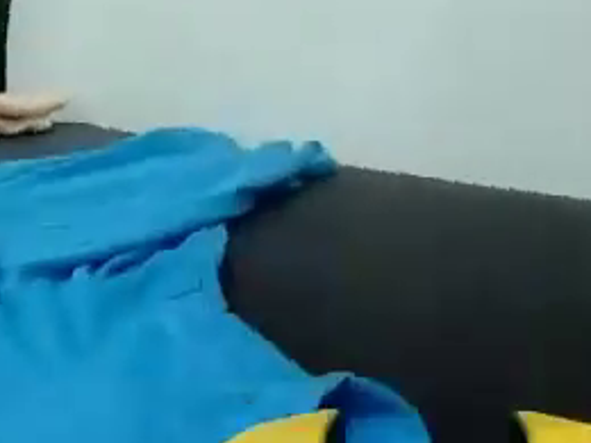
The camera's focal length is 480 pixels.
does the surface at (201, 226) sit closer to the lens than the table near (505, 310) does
no

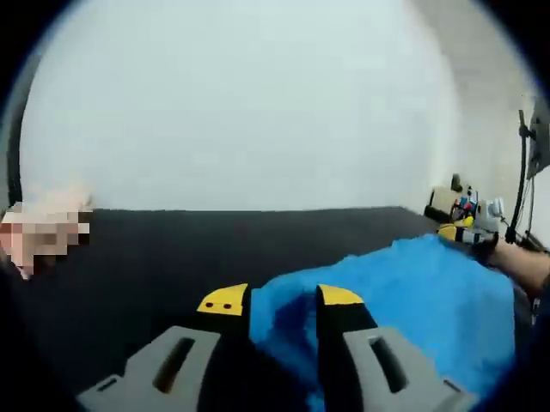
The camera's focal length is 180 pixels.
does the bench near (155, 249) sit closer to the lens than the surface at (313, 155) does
yes

